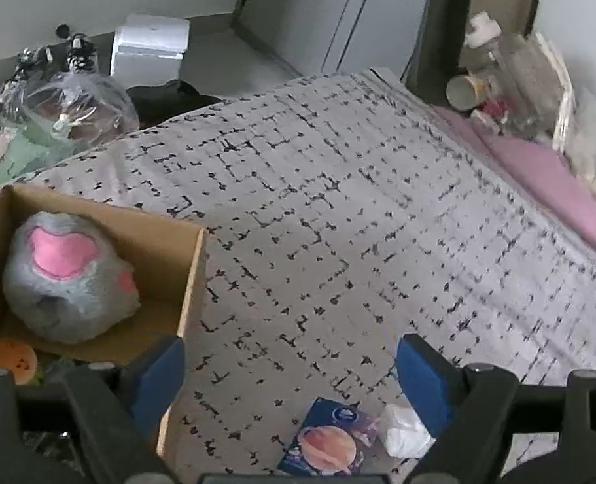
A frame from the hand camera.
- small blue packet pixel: (328,439)
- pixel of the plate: Not found
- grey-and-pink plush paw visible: Yes
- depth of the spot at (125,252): 333 mm
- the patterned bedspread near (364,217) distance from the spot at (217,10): 1324 mm
